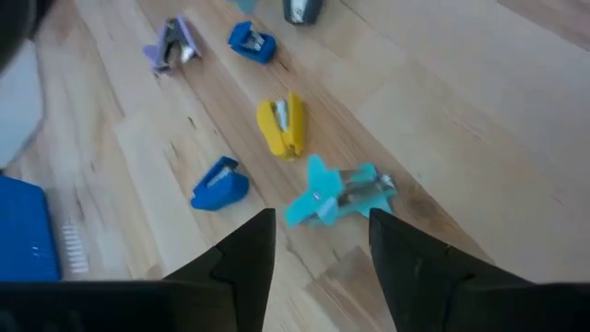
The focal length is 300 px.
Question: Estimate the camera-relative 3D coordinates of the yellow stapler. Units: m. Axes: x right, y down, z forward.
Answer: -0.010, -0.033, 0.180

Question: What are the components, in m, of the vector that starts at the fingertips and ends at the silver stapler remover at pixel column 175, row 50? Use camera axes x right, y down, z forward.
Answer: -0.119, -0.125, 0.157

